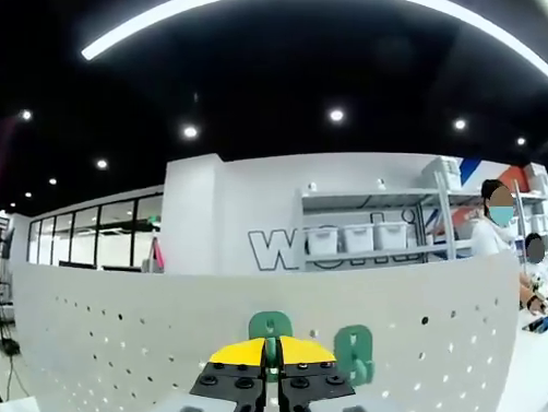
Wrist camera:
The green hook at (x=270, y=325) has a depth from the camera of 4.6 in.
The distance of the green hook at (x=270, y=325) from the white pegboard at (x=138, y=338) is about 4.5 in.
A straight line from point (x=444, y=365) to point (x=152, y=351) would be 8.8 in long.
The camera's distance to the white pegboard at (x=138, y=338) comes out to 5.4 in.
